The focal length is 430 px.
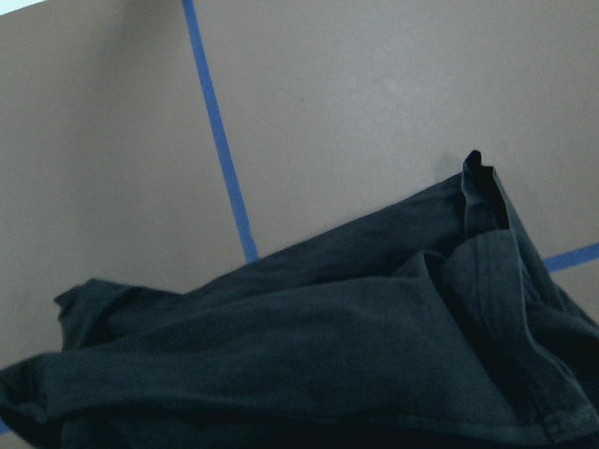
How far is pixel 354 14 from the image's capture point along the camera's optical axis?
1.252 ft

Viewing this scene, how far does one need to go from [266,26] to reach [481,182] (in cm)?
23.4

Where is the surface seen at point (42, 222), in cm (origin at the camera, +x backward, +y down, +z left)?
(-35.1, -0.1, 20.9)

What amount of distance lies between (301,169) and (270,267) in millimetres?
82

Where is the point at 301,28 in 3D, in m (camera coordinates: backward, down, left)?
(-0.384, -0.173, -0.001)

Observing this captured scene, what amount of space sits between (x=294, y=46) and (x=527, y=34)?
19.2 cm

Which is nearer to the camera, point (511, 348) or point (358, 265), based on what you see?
point (511, 348)

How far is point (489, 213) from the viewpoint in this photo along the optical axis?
11.33 inches

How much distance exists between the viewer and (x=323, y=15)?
38.6 cm

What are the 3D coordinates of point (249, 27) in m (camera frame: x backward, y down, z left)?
(-0.392, -0.177, 0.046)

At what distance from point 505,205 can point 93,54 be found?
0.381 m

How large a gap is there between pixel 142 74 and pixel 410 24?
239mm

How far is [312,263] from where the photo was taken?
0.973ft

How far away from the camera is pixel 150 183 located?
1.147ft

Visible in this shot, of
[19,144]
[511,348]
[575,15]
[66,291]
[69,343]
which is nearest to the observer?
[511,348]

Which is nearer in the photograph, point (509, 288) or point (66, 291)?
point (509, 288)

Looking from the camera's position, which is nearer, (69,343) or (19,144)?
(69,343)

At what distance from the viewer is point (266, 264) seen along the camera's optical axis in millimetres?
306

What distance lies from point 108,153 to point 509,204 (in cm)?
31.5

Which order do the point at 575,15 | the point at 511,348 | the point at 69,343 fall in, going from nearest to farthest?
the point at 511,348, the point at 69,343, the point at 575,15

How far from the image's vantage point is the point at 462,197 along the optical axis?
0.297 meters

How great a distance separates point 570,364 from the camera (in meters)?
0.251

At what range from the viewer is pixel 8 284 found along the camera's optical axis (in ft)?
1.100
